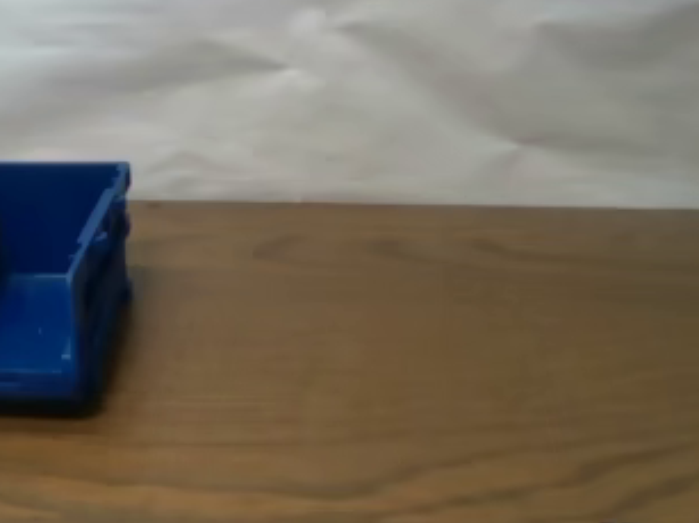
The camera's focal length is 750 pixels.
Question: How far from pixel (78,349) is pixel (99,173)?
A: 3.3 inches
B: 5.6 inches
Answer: B: 5.6 inches

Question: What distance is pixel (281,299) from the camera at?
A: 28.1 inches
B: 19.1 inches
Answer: B: 19.1 inches

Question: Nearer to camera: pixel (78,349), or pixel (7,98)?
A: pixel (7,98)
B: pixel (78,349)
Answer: B: pixel (78,349)

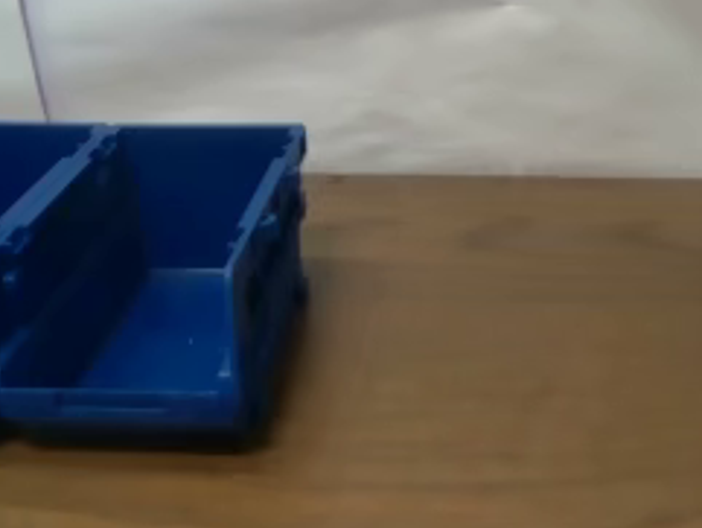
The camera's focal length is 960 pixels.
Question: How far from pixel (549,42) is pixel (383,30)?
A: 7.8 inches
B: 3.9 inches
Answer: B: 3.9 inches

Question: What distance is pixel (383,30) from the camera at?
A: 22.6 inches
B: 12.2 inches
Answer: A: 22.6 inches

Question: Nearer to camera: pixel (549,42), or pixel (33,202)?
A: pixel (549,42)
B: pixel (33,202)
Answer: B: pixel (33,202)

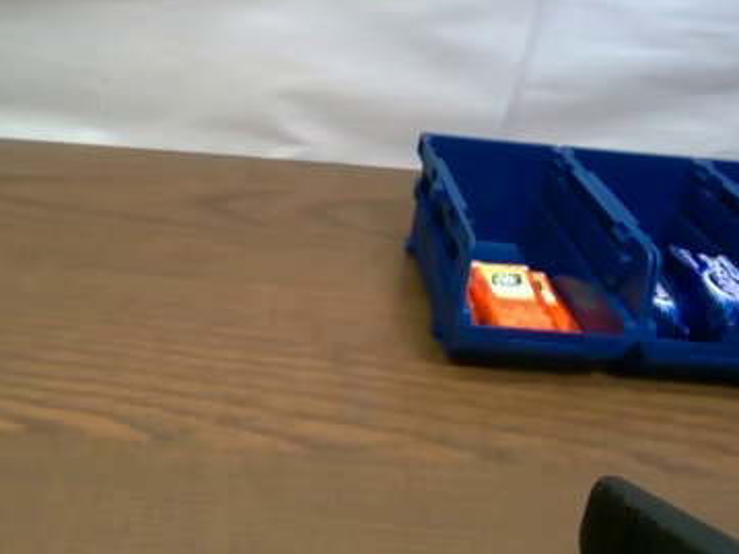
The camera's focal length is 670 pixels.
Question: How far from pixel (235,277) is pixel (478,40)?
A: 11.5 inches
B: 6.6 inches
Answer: A: 11.5 inches

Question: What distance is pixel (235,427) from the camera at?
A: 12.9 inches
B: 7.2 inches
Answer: A: 12.9 inches

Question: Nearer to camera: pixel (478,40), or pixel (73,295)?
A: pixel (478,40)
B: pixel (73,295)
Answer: B: pixel (73,295)

